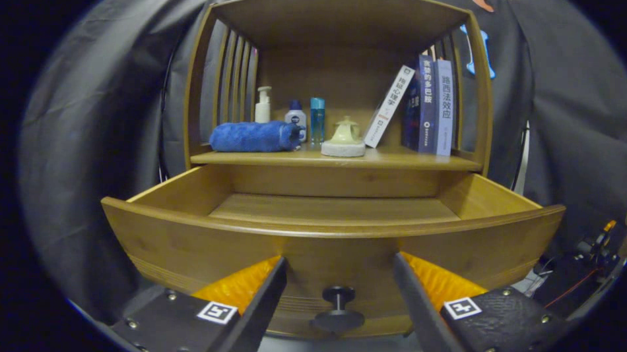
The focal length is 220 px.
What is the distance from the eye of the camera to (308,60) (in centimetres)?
60.3

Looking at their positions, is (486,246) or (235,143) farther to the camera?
(235,143)

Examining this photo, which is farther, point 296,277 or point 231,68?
point 231,68

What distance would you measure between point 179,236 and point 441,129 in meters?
0.49

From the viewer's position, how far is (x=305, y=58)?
602 millimetres

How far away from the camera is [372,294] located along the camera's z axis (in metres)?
0.14

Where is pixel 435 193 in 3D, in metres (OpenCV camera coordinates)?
(0.278, 0.047, 0.440)

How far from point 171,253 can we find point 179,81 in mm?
754

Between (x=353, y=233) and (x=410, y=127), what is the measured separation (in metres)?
0.48

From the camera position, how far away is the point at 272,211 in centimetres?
40.0

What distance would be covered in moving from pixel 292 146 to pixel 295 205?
0.444 feet

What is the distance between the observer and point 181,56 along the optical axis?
58.0cm

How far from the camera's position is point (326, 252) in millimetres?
136

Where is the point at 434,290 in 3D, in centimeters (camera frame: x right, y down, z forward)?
(6.0, 6.9, 8.4)

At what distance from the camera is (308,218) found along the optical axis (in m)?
0.38

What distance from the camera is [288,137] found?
38.9cm

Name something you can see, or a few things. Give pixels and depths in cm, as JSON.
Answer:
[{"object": "countertop", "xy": [388, 159], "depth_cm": 32.9}, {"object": "small white bottle", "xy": [296, 117], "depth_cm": 58.2}, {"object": "rolled blue towel", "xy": [252, 136], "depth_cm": 38.3}, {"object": "white pump bottle", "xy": [263, 105], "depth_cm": 57.2}, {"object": "pale round dish holder", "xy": [342, 140], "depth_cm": 34.9}]

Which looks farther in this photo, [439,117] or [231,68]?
[231,68]
